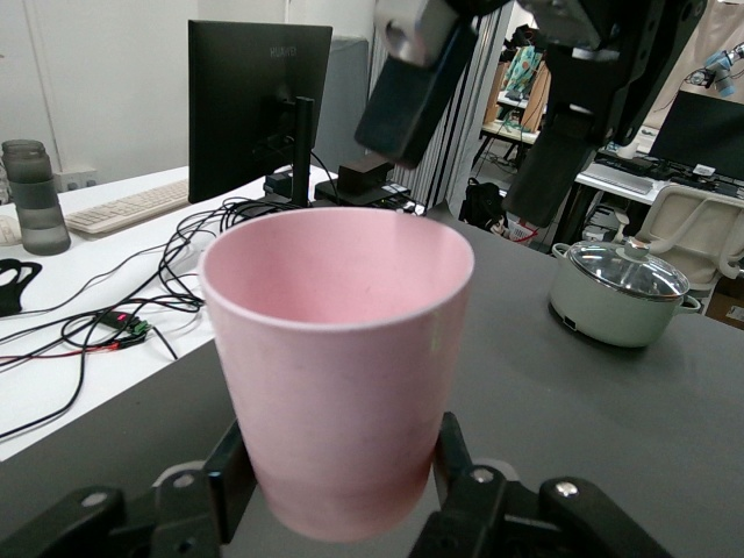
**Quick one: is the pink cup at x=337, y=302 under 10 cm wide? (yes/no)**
Yes.

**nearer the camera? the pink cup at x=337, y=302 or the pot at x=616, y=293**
pink cup

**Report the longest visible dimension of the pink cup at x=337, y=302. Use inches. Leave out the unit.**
4.0

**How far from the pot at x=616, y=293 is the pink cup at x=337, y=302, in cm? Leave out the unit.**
84.5

